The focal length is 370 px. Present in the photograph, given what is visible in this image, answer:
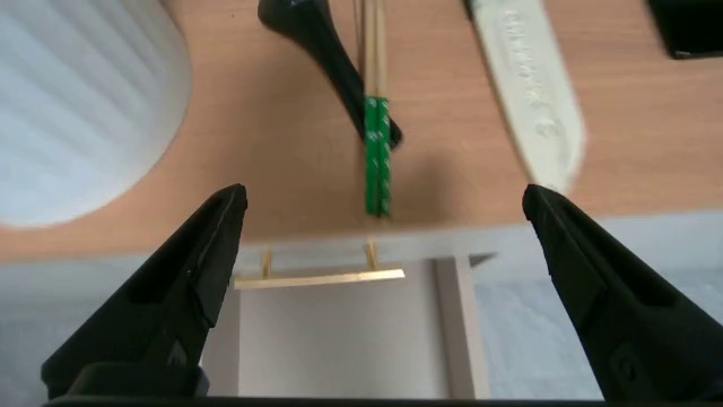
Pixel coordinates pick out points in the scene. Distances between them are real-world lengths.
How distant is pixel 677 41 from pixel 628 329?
30.8cm

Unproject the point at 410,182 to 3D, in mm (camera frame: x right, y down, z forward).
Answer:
(33, -13, 239)

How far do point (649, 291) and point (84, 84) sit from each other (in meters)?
0.214

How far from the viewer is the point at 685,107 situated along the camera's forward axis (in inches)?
10.40

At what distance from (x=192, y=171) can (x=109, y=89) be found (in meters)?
0.071

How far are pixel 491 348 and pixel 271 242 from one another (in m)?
0.860

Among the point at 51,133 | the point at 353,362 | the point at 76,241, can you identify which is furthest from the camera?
the point at 353,362

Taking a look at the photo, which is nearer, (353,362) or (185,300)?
(185,300)

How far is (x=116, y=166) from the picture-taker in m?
0.196

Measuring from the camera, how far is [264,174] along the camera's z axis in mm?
239

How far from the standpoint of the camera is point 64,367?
0.061m

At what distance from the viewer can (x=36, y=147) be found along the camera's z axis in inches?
6.21

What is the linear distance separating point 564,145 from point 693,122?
0.126 metres

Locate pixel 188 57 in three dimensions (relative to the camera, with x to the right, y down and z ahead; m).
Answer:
(-0.114, -0.096, 0.244)

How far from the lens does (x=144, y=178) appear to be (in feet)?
0.760

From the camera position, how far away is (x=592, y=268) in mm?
85

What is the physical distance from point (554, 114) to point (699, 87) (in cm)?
14.4

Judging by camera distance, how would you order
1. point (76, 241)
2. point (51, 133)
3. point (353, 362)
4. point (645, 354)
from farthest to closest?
point (353, 362), point (76, 241), point (51, 133), point (645, 354)

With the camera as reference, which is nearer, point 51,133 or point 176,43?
point 51,133

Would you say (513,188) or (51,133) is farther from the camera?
(513,188)

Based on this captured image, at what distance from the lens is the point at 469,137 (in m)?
0.244

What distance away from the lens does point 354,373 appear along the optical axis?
1.870ft

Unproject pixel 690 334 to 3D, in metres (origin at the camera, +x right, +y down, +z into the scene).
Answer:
(0.061, 0.024, 0.067)
